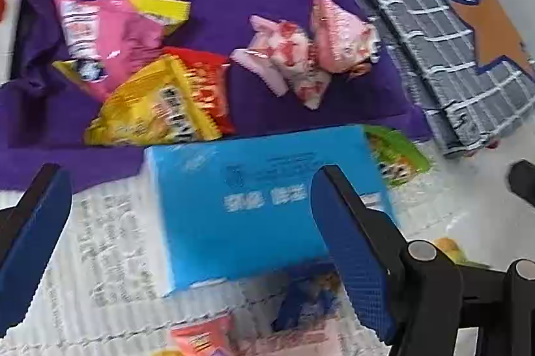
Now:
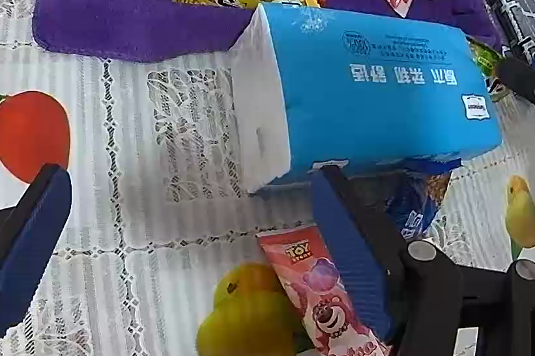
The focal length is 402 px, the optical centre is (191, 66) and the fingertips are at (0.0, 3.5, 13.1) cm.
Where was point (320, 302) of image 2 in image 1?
out of view
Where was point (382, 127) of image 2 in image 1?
[257, 247]
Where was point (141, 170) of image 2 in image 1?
[72, 283]
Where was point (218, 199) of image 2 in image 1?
[135, 303]
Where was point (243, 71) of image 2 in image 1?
[147, 199]
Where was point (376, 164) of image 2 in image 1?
[258, 272]
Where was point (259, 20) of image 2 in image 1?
[149, 164]
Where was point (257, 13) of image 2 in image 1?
[147, 157]
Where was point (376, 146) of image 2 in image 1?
[252, 262]
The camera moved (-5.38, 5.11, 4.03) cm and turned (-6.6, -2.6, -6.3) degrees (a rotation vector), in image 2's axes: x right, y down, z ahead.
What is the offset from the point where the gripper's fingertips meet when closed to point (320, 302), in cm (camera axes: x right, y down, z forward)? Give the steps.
In image 1: out of view, so can't triangulate
Depth by eye ≈ 15.3 cm
Right of the camera ≈ 5.9 cm
Down from the camera ≈ 10.8 cm
From the fingertips = (right, down, depth) − fingertips = (5.9, 10.8, 15.3) − (0.0, 3.5, 13.1) = (5.9, 7.3, 2.2) cm
Between the fingers? no
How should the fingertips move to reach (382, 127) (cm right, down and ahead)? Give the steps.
In image 1: (257, 247)
Lens distortion: too large to triangulate
Depth by eye ≈ 17.1 cm
Right of the camera ≈ 8.9 cm
Down from the camera ≈ 2.9 cm
From the fingertips = (right, down, depth) − fingertips = (8.9, 2.9, 17.1) − (0.0, 3.5, 13.1) = (8.9, -0.6, 4.0) cm
Between the fingers? no
